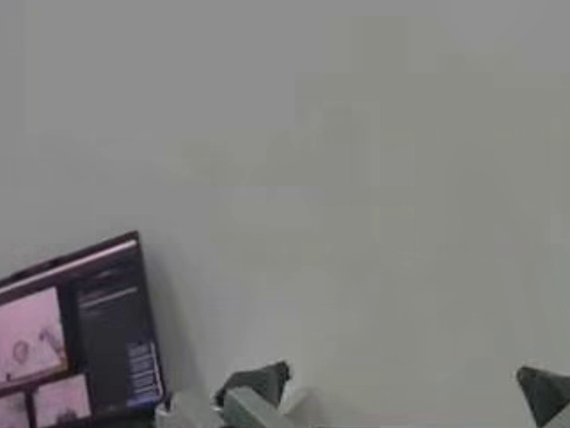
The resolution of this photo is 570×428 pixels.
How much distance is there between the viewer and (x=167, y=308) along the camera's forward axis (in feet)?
2.730

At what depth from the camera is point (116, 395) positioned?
31.58 inches

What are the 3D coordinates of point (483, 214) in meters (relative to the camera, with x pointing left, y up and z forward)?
(-0.230, 0.000, 0.651)

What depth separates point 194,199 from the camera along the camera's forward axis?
0.812 m

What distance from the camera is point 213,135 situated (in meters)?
0.798

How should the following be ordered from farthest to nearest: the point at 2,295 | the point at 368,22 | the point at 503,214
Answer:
the point at 2,295, the point at 368,22, the point at 503,214

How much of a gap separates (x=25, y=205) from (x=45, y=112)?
0.138 meters

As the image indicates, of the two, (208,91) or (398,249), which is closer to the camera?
(398,249)

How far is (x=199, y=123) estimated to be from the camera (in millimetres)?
806

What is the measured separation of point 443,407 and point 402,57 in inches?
16.61

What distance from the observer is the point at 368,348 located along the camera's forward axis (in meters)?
0.714

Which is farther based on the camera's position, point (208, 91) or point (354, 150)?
point (208, 91)

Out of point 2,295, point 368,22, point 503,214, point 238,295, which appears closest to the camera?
point 503,214

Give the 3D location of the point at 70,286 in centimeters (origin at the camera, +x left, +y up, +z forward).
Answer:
(28.9, -10.1, 85.5)

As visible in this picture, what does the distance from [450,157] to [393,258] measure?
0.139 metres

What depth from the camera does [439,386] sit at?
2.222 ft

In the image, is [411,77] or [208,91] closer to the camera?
[411,77]

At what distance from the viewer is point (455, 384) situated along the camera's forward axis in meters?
0.669

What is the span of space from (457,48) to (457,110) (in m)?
0.072

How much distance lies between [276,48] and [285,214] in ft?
0.686

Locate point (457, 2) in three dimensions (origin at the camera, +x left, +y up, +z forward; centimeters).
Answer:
(-19.9, 24.5, 65.9)

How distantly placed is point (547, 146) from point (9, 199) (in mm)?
768

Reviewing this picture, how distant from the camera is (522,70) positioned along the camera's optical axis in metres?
0.629
